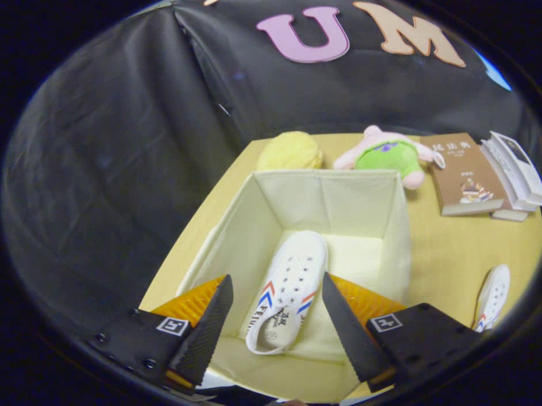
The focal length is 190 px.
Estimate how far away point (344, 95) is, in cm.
57.7
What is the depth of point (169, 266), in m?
0.438
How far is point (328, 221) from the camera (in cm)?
29.9
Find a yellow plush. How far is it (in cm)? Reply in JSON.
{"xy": [292, 152], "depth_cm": 42.8}
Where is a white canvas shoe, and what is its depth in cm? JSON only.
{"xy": [298, 267], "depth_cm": 25.7}
